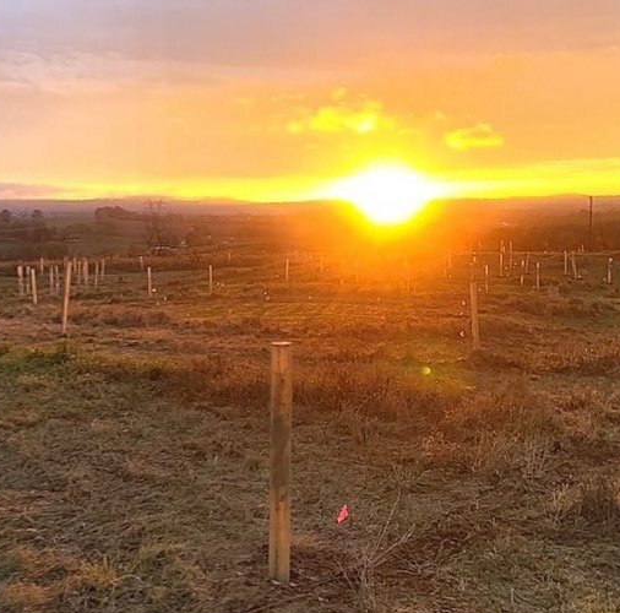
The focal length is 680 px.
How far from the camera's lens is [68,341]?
14011 mm

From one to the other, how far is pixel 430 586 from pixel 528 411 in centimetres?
416

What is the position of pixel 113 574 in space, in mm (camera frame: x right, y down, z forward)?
(-1244, 1688, 4342)

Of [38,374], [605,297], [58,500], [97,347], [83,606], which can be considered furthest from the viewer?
[605,297]

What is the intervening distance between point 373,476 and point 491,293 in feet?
64.3

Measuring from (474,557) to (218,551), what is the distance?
1.77 metres

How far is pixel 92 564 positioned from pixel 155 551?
0.41m

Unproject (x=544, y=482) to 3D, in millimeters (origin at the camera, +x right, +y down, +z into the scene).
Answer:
(2118, 1587, 6318)

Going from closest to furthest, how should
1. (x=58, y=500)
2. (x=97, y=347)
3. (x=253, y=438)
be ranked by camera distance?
(x=58, y=500) < (x=253, y=438) < (x=97, y=347)

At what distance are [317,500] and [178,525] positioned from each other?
1.22 meters

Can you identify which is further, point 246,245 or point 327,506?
point 246,245

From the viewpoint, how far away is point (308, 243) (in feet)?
245

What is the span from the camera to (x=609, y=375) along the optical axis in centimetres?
1125

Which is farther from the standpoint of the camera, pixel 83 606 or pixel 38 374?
pixel 38 374

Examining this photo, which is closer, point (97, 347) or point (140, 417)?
point (140, 417)

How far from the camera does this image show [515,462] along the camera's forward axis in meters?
6.62

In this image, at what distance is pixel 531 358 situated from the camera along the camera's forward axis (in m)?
12.5

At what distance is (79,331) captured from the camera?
15.9m

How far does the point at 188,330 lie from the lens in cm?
1637

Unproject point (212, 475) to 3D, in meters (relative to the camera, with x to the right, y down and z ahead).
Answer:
(-0.90, 1.55, 6.33)

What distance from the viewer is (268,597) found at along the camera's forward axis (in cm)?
420

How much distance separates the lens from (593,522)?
216 inches

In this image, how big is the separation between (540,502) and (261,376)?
14.8 feet
